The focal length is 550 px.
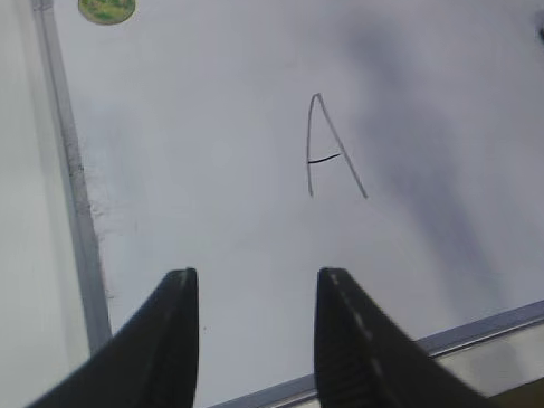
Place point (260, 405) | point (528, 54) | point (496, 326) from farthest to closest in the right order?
point (528, 54), point (496, 326), point (260, 405)

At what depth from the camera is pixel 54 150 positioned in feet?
1.539

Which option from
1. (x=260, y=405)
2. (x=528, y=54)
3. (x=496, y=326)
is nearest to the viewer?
(x=260, y=405)

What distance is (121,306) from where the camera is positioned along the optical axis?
0.427 meters

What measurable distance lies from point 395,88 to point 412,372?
50.4 cm

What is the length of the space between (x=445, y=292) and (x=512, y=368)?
76 millimetres

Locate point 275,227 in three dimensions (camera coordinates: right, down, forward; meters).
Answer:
(0.003, 0.020, 0.475)

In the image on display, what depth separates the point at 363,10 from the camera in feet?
1.894

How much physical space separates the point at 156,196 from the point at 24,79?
6.62 inches

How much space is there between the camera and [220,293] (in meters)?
0.445

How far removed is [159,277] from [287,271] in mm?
105

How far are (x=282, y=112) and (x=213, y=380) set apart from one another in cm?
24.6

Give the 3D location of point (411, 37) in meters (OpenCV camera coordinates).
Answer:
(0.147, -0.176, 0.578)

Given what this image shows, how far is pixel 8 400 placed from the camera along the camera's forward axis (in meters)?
0.390

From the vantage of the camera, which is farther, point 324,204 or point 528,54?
point 528,54

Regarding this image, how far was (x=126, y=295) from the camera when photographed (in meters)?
0.431

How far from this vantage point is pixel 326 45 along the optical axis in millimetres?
555

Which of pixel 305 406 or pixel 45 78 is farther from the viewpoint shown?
pixel 45 78

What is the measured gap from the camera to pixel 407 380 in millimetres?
79

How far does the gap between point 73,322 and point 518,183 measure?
417 mm

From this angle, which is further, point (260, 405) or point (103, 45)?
point (103, 45)

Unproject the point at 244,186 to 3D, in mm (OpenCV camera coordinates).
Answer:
(-25, -16, 485)

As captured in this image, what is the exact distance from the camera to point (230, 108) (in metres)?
0.511
